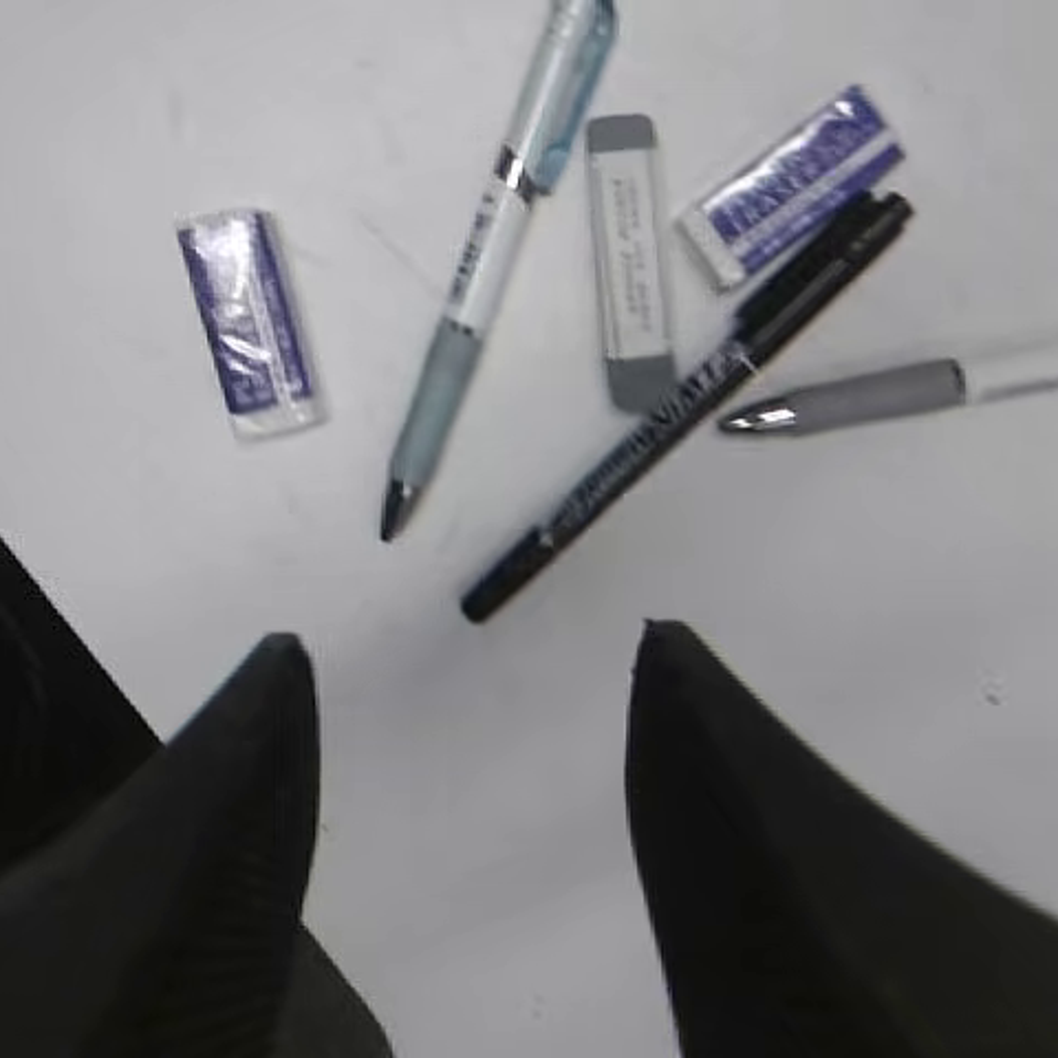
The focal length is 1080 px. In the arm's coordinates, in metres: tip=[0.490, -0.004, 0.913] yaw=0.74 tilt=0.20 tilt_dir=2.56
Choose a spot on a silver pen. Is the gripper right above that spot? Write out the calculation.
Silver pen: at (968, 382)
Where the gripper would land: (495, 464)
Offset right in the image: about 0.109 m
Offset up in the image: about 0.020 m
Image right, in the arm's axes = (cos(yaw), sin(yaw)) = (cos(0.74), sin(0.74)) = (0.738, 0.674)
Image up, in the arm's axes = (-sin(yaw), cos(yaw)) = (-0.674, 0.738)
Move = offset right * image right + offset up * image up = 0.109 * (0.738, 0.674) + 0.020 * (-0.674, 0.738) = (0.067, 0.088) m
New position = tip + move = (0.490, -0.004) + (0.067, 0.088) = (0.557, 0.084) m
Distance to move = sqrt(0.067^2 + 0.088^2) = 0.111 m
Lined up (within 0.02 m)? 0.111 >= 0.02, so no
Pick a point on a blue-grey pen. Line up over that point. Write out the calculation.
Blue-grey pen: at (494, 245)
Where the gripper would land: (495, 464)
Offset right in the image: about 0.000 m
Offset up in the image: about 0.050 m
Image right, in the arm's axes = (cos(yaw), sin(yaw)) = (cos(0.74), sin(0.74)) = (0.738, 0.674)
Image up, in the arm's axes = (-sin(yaw), cos(yaw)) = (-0.674, 0.738)
Move = offset right * image right + offset up * image up = 0.000 * (0.738, 0.674) + 0.050 * (-0.674, 0.738) = (-0.034, 0.037) m
New position = tip + move = (0.490, -0.004) + (-0.034, 0.037) = (0.456, 0.033) m
Distance to move = sqrt((-0.034)^2 + 0.037^2) = 0.050 m
Lined up already (within 0.02 m)? 0.050 >= 0.02, so no
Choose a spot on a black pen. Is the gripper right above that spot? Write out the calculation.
Black pen: at (693, 406)
Where the gripper would land: (495, 464)
Offset right in the image: about 0.045 m
Offset up in the image: about 0.014 m
Image right, in the arm's axes = (cos(yaw), sin(yaw)) = (cos(0.74), sin(0.74)) = (0.738, 0.674)
Image up, in the arm's axes = (-sin(yaw), cos(yaw)) = (-0.674, 0.738)
Move = offset right * image right + offset up * image up = 0.045 * (0.738, 0.674) + 0.014 * (-0.674, 0.738) = (0.024, 0.041) m
New position = tip + move = (0.490, -0.004) + (0.024, 0.041) = (0.514, 0.037) m
Distance to move = sqrt(0.024^2 + 0.041^2) = 0.048 m
Lined up (within 0.02 m)? 0.048 >= 0.02, so no
